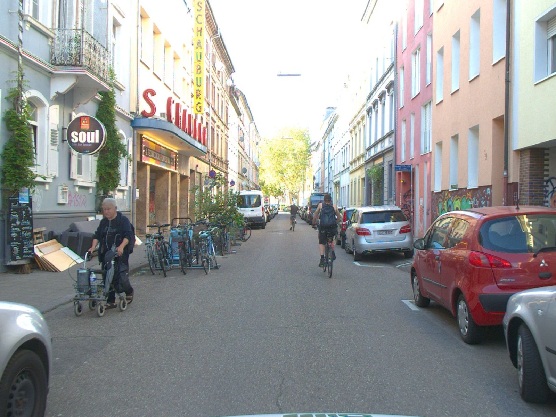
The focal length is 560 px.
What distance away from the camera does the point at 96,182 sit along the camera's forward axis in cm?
1727

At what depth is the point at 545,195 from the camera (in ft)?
44.5

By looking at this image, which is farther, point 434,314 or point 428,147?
point 428,147

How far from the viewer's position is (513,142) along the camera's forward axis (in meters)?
14.2

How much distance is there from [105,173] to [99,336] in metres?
11.4

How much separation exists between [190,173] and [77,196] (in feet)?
67.2

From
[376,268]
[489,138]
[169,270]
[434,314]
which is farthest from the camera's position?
[489,138]

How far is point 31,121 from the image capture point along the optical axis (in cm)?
1203

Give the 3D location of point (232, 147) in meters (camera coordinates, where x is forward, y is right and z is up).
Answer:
(61.76, -4.95, 6.38)

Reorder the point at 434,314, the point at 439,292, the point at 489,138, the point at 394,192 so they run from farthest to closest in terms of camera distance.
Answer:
the point at 394,192 > the point at 489,138 > the point at 434,314 > the point at 439,292

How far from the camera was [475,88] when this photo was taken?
17.2 meters

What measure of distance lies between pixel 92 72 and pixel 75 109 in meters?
1.73

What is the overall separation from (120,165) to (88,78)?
659 cm

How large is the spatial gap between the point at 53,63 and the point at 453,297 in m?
11.3

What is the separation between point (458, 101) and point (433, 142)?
326 cm

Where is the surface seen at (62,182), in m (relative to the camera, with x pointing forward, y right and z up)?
(14.96, -5.65, 0.65)

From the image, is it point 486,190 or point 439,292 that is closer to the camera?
point 439,292

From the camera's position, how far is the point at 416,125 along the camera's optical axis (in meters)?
25.9

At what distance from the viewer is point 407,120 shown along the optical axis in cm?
2782

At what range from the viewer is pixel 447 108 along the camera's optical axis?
2031cm

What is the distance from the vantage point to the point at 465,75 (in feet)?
59.6

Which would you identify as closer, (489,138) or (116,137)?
(489,138)

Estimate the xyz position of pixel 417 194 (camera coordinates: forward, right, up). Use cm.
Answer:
(2563, 644, 64)
